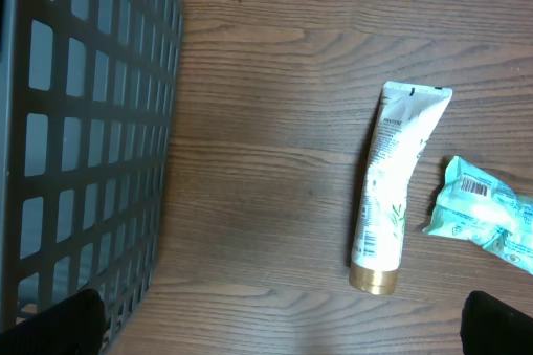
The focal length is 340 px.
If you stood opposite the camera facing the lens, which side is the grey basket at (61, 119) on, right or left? right
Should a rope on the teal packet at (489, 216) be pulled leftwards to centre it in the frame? yes
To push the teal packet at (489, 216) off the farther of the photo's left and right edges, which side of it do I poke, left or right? right
